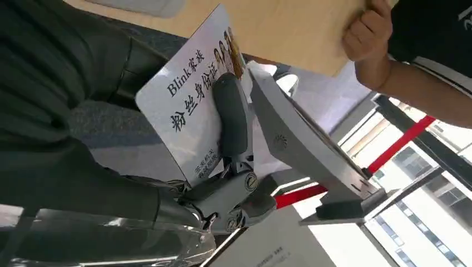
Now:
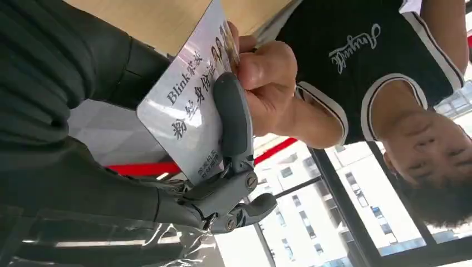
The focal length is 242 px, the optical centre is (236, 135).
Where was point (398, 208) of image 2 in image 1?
out of view
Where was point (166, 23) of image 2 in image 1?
[305, 35]
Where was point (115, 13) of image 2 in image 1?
[262, 41]
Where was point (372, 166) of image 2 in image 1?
out of view
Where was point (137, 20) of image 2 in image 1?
[280, 42]
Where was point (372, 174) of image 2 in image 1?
out of view
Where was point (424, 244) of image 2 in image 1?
out of view
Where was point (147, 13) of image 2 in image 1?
[289, 30]
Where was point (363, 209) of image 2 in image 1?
out of view
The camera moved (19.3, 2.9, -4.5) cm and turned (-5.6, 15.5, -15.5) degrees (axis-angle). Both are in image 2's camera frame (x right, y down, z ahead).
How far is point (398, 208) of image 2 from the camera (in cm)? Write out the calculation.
In image 1: out of view, so can't triangulate
Depth ≈ 246.4 cm
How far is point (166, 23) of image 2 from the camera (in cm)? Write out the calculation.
In image 1: (305, 35)
Lens distortion: small
With the camera's turn undone = (305, 35) rotated by (5.6, -15.5, 15.5) degrees = (267, 26)
Shift in x = 267 - 166 = 101 px
Pixels from centre = 267 - 236 = 31 px
Depth = (focal length · move right - pixels from centre · move ahead) / shift = (242 · 19.3 - 31 · (-4.5)) / 101 = (4670.6 - (-139.5)) / 101 = 4810.1 / 101 = 47.6 cm
